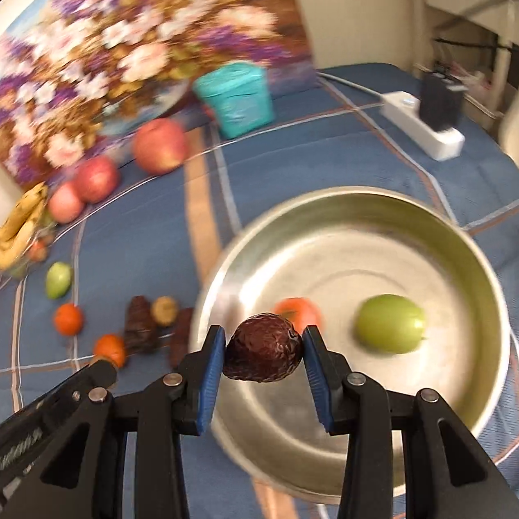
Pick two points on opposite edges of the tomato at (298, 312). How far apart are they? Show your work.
Physical span: about 2.8 cm
Endpoints: (283, 299), (314, 325)
Span in pixels = sqrt((314 - 283)^2 + (325 - 299)^2) = 40 px
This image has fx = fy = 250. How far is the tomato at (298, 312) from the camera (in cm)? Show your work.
Distance = focal length * physical span / span in pixels = 250 * 2.8 / 40 = 17.5 cm
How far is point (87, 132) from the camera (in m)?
0.30
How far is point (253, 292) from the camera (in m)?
0.20
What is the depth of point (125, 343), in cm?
19.1
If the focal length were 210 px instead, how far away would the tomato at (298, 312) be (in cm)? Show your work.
Distance = focal length * physical span / span in pixels = 210 * 2.8 / 40 = 14.7 cm
